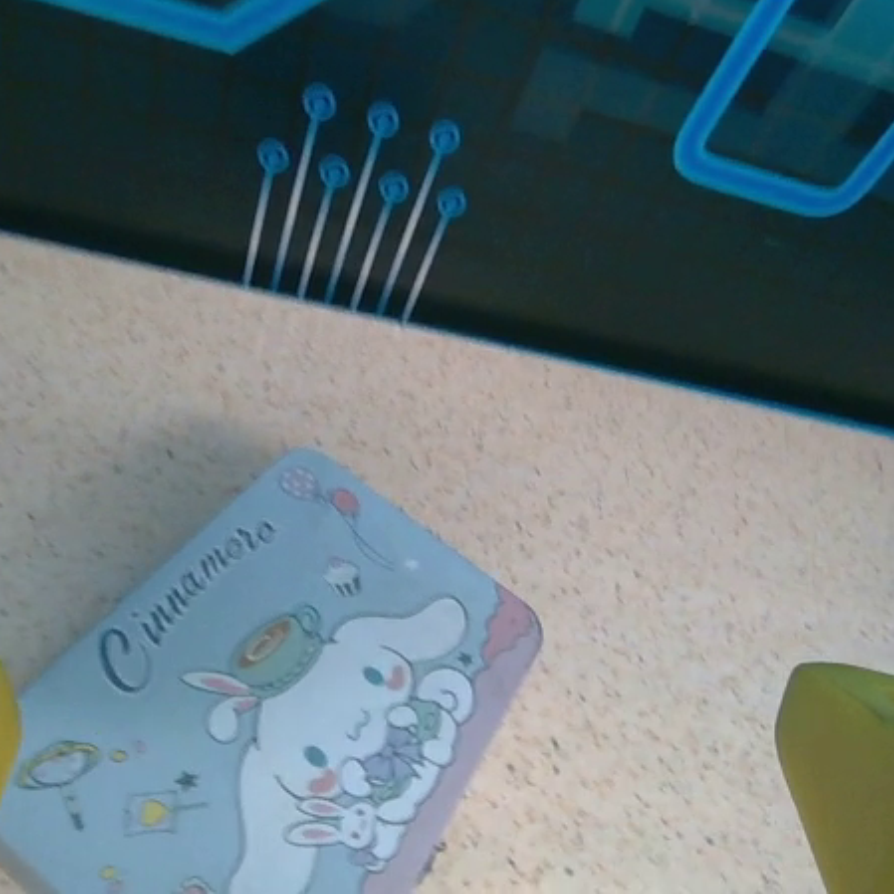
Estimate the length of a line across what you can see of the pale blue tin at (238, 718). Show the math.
Physical span ≈ 12.9 cm
Edge pixels: (103, 619), (428, 859)
Span in the image = √((428 − 103)² + (859 − 619)²) = 404 px
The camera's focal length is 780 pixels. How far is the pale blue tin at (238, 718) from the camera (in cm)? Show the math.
Depth = focal length × physical span / span in the image = 780 × 12.9 / 404 = 24.9 cm
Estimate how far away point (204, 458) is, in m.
0.403
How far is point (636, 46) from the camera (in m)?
0.410
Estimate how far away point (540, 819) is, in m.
0.331
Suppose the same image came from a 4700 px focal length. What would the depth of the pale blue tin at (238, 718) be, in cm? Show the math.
Depth = focal length × physical span / span in the image = 4700 × 12.9 / 404 = 150.1 cm
